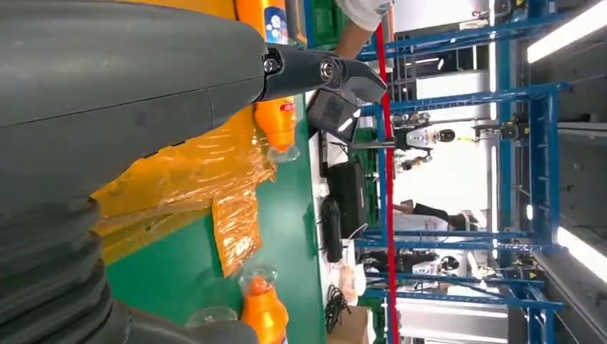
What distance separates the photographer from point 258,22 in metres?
0.512

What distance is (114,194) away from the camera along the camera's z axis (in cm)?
28.7

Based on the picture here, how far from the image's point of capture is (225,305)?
1.462ft

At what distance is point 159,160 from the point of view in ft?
1.122

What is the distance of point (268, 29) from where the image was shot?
0.528 meters

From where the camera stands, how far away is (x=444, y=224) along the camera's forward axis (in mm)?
2663

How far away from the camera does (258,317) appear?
468 millimetres
